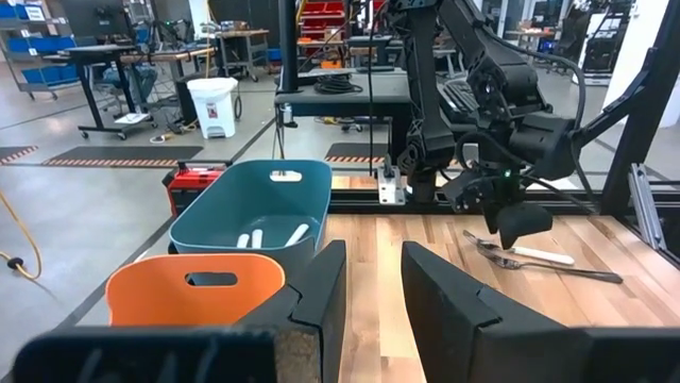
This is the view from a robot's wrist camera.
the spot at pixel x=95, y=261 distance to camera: 1.95 m
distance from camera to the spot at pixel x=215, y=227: 0.56 m
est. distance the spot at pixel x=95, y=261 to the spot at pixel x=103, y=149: 2.12 m
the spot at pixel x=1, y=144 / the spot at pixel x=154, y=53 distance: 1.91 m
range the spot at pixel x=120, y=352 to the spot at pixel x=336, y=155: 3.23 m
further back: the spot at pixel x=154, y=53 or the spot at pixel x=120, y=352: the spot at pixel x=154, y=53
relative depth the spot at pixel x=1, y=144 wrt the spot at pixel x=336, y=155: 0.50 m
